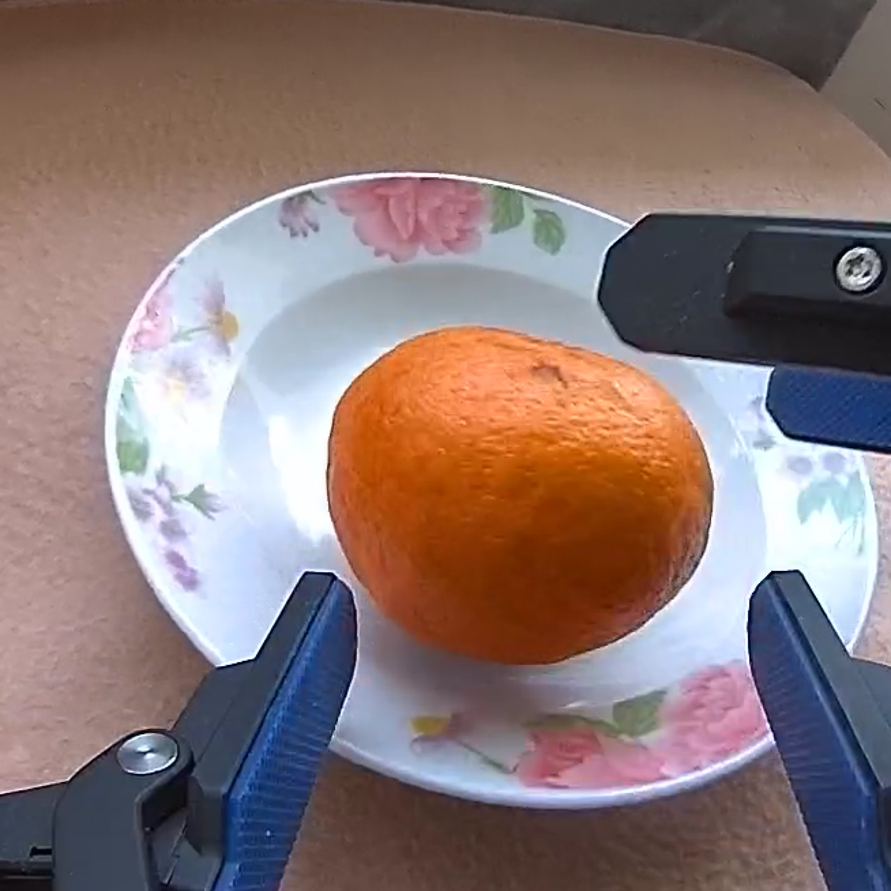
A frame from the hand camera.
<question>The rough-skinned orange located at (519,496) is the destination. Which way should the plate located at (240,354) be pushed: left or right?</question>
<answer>right</answer>
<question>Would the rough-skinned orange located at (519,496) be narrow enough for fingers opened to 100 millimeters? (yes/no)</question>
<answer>yes</answer>
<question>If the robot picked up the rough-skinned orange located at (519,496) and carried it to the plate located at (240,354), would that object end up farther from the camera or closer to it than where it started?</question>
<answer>farther</answer>
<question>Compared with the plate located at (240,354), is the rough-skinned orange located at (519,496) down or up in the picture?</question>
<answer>down</answer>
